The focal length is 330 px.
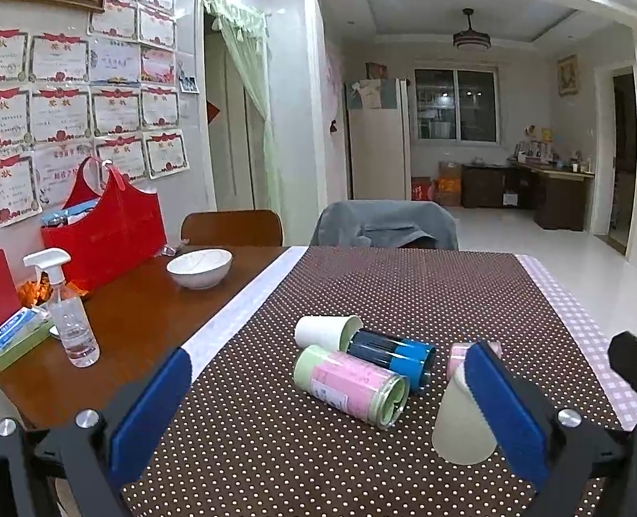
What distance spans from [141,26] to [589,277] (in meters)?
3.516

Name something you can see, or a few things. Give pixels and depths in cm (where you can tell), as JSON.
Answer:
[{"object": "spray bottle", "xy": [67, 319], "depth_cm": 44.4}, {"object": "red bag", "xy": [107, 230], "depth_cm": 80.1}, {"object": "white bowl", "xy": [199, 267]}]

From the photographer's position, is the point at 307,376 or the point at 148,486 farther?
the point at 307,376

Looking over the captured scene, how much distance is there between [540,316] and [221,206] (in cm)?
241.7

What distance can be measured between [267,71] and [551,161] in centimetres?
429.1

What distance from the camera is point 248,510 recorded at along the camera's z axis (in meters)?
0.254

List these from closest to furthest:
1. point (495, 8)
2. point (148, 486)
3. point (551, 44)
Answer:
point (148, 486) < point (495, 8) < point (551, 44)

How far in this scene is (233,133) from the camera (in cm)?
243.4

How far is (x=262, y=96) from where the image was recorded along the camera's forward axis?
7.643 feet

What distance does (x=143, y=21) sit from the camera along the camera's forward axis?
1.026m

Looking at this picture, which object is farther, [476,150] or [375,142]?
[476,150]

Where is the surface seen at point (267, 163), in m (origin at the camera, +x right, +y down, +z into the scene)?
(-0.400, -0.741, 2.520)

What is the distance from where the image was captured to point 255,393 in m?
0.426

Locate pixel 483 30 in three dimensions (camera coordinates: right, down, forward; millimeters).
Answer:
(2352, -3270, 3518)

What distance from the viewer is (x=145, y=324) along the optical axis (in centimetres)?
61.2

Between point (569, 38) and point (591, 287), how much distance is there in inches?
136.97

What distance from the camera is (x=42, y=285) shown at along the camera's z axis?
635mm

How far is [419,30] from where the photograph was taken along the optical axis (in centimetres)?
388.7
